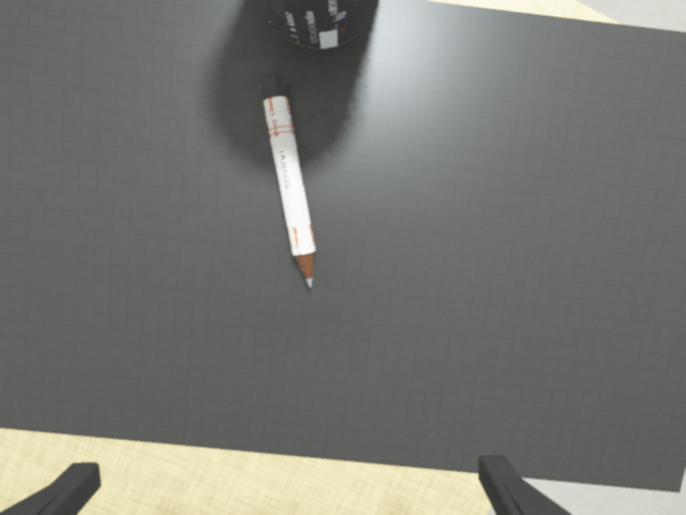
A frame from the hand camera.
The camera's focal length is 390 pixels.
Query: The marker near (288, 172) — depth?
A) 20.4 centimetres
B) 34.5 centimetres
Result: A
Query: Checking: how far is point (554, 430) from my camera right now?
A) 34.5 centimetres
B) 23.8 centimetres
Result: B
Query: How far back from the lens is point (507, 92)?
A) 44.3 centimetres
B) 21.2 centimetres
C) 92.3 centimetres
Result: B
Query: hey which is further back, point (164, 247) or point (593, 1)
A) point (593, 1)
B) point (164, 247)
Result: A
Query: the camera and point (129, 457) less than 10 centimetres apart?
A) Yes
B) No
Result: B
